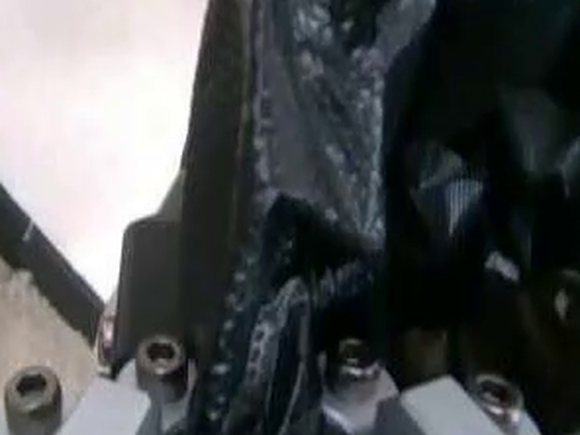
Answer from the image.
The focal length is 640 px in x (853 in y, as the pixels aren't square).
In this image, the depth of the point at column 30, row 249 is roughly 60 centimetres.
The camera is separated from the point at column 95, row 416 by 8 centimetres.
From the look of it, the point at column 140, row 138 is 52 centimetres from the camera.
